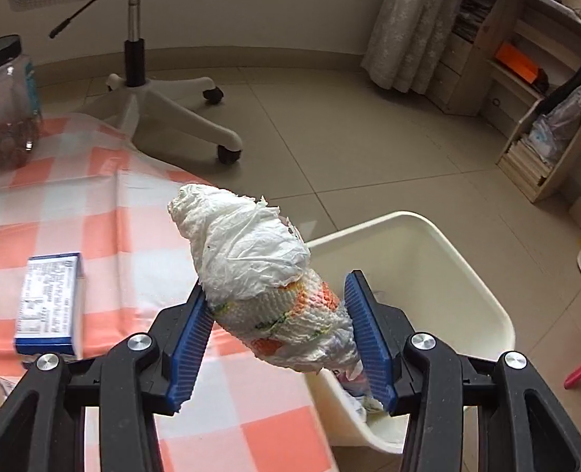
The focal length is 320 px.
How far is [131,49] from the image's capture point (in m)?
0.577

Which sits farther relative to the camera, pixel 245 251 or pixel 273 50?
pixel 273 50

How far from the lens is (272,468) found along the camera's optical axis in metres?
0.189

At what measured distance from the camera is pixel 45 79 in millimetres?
862

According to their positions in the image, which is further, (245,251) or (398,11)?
(398,11)

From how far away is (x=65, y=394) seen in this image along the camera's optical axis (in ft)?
0.194

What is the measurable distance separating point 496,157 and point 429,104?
1.352 ft

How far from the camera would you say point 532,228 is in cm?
89.6

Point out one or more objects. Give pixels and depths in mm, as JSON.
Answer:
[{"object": "bin", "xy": [471, 273], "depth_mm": 339}]

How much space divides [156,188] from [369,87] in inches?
48.52

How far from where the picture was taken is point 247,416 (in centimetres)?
21.3

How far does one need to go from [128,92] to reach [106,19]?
0.546 meters

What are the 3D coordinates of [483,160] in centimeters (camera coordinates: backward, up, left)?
(-111.3, 28.1, -78.1)

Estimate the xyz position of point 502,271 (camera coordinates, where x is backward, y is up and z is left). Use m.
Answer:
(-0.742, -0.111, -0.576)

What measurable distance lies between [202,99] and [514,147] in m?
1.189

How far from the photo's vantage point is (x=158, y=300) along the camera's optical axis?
0.255 m

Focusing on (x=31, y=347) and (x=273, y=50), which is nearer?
(x=31, y=347)

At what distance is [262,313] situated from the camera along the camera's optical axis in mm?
97
